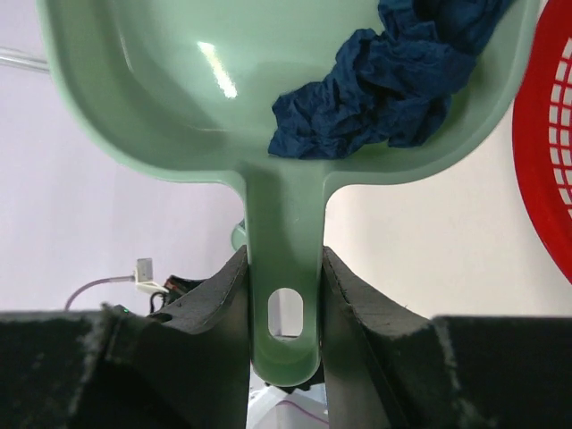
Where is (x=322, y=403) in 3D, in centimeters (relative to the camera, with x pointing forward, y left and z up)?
(73.0, -6.7, -39.2)

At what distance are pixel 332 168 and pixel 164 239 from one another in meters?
0.903

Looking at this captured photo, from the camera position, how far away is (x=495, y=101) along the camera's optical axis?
0.358ft

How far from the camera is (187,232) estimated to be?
0.974 meters

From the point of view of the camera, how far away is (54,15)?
103mm

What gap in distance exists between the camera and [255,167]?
11.6cm

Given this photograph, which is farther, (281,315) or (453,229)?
(281,315)

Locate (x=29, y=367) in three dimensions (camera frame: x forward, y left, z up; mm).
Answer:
(32, 24, -14)

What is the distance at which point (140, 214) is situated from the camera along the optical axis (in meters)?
0.931

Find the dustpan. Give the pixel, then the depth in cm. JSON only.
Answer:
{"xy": [180, 107], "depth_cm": 13.0}

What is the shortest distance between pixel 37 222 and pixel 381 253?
789 mm

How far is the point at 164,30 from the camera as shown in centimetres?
12.3

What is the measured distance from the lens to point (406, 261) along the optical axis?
1.792 ft

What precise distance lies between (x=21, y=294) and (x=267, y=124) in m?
0.899

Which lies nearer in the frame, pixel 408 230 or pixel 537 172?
pixel 537 172

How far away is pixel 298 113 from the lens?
117 millimetres

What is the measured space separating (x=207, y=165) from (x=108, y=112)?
0.038 m

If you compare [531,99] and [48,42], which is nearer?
[48,42]
